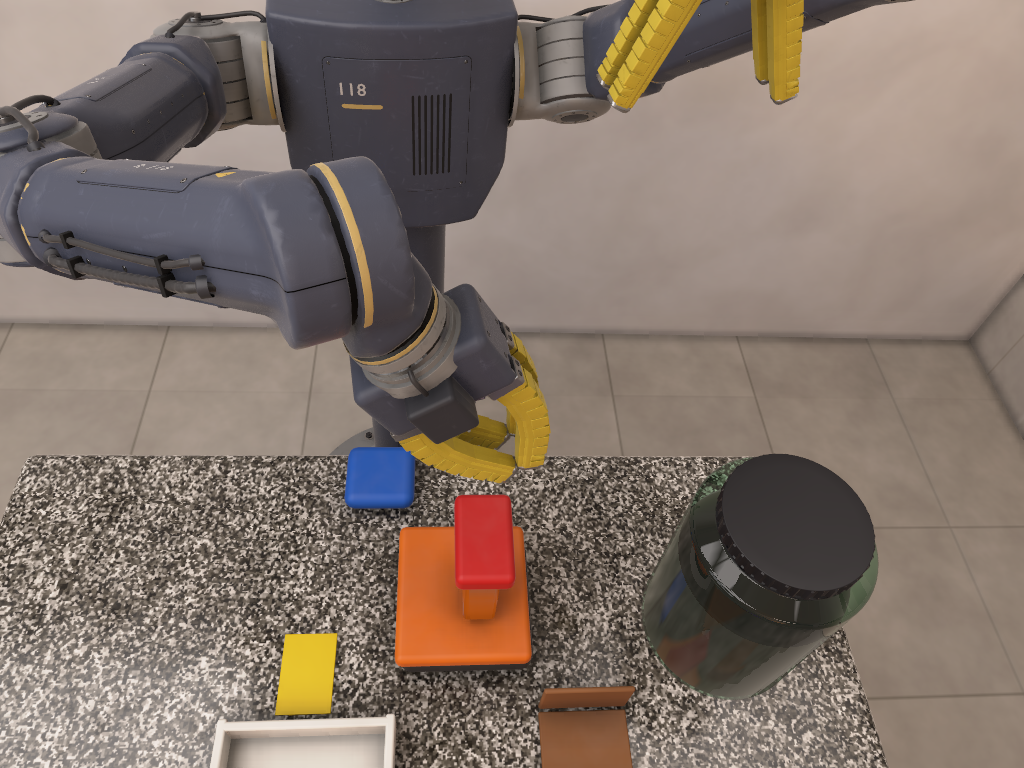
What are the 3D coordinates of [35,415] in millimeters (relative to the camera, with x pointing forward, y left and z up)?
(2118, 1312, -87)

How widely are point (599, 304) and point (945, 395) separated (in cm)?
114.9

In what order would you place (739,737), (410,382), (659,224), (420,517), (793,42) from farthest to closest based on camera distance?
(659,224), (420,517), (739,737), (793,42), (410,382)

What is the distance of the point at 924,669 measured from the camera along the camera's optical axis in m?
1.89

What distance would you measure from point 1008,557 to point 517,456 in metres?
2.10

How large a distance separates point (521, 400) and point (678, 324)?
2.06 metres

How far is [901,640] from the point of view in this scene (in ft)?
6.34

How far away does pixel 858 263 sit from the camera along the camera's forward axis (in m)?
2.30

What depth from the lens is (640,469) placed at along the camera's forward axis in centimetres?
108.3

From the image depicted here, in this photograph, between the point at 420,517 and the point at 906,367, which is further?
the point at 906,367

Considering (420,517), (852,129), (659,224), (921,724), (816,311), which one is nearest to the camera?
(420,517)

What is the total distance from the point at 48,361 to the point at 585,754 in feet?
6.72

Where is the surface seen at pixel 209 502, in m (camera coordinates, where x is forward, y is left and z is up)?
(0.994, 0.391, -0.153)

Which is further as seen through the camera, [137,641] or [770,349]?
[770,349]

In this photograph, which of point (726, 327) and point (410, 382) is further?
point (726, 327)

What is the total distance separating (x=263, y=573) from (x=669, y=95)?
4.731 ft

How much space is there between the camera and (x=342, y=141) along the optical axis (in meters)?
1.01

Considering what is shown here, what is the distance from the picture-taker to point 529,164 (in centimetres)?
195.9

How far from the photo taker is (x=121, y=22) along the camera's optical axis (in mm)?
1622

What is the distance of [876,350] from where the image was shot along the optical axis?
100.40 inches

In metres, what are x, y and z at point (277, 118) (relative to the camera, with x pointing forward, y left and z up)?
(0.977, 0.298, 0.337)

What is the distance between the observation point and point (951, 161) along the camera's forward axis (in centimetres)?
202.1

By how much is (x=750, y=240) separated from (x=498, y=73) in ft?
4.61
